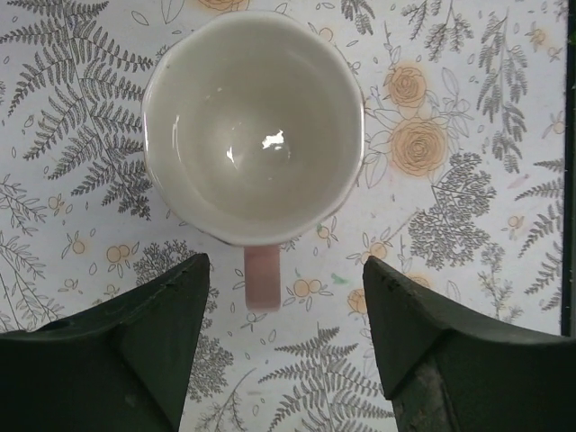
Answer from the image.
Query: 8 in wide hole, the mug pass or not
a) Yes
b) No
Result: a) Yes
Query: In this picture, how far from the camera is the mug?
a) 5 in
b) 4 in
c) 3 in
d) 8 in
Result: a) 5 in
